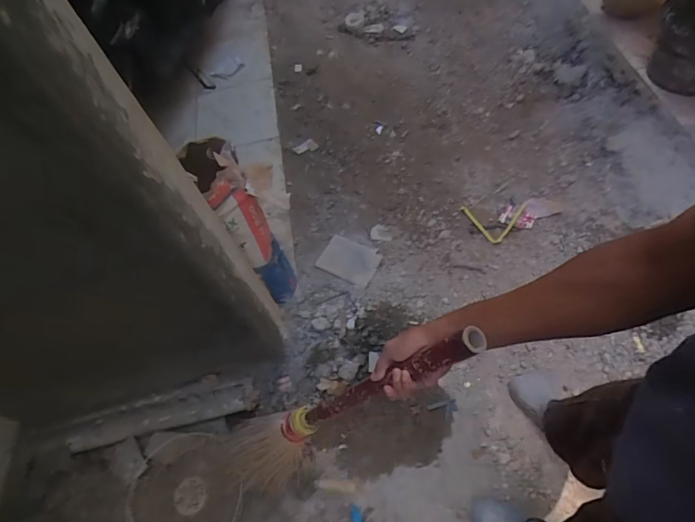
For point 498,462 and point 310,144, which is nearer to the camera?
point 498,462

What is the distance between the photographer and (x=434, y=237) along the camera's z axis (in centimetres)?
178.2

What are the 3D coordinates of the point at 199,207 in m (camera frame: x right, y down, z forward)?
(-0.366, -0.132, 1.064)

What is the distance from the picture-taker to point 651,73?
1.813m

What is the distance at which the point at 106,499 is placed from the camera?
1.481 meters

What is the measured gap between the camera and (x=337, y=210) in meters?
1.963

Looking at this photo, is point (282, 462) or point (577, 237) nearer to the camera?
point (282, 462)

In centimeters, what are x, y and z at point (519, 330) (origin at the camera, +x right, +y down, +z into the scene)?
(20.3, 8.2, 50.7)

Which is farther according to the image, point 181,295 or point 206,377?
point 206,377

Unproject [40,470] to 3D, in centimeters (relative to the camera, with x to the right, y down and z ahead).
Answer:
(-109.7, 74.8, 154.4)

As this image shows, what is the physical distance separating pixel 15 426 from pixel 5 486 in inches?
9.30

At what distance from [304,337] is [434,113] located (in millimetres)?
1362

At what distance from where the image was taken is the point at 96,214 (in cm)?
82.5

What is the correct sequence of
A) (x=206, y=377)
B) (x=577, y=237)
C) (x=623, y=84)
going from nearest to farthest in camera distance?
(x=206, y=377) → (x=577, y=237) → (x=623, y=84)

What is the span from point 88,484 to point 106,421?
0.692 ft

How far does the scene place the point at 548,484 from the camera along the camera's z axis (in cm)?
128.1

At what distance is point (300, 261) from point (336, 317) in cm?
33.0

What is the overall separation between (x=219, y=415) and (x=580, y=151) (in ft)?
6.110

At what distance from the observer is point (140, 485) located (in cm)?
146.3

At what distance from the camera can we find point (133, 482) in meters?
1.472

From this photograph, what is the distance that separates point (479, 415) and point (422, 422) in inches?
7.30

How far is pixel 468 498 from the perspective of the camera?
50.62 inches

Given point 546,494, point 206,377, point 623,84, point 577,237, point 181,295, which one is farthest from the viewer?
point 623,84
